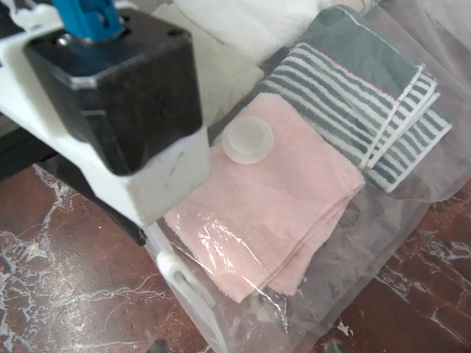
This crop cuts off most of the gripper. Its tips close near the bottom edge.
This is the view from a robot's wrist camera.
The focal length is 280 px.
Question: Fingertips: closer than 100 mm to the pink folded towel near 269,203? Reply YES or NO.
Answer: NO.

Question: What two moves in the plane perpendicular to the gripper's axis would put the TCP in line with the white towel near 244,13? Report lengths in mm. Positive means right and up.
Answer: (-6, 120)

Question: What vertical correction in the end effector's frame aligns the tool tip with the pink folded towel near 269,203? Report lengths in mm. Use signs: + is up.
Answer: -44

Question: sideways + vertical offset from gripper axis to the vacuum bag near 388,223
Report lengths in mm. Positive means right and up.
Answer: (156, -82)

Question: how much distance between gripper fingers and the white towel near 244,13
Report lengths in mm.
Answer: 401

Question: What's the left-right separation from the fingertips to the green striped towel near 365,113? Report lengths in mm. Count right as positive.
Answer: 139

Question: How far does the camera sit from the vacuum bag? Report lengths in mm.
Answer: 313

